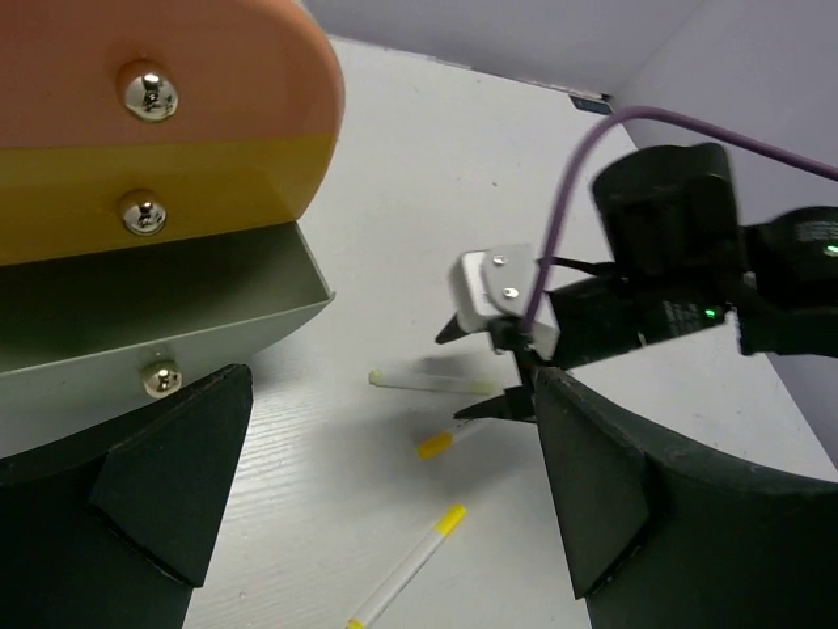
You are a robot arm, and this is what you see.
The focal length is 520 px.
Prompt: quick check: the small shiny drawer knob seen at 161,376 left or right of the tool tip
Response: Left, judging by the image.

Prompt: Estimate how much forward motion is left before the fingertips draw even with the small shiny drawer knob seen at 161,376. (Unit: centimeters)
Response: 7.8 cm from the fingertips.

